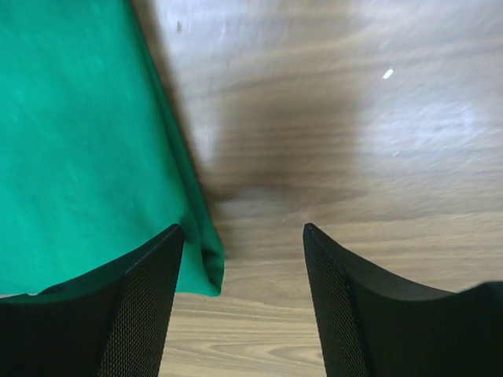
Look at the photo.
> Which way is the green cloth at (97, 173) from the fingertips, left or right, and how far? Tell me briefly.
From here, 0.069 m to the left.
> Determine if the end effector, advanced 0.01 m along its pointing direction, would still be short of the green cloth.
yep
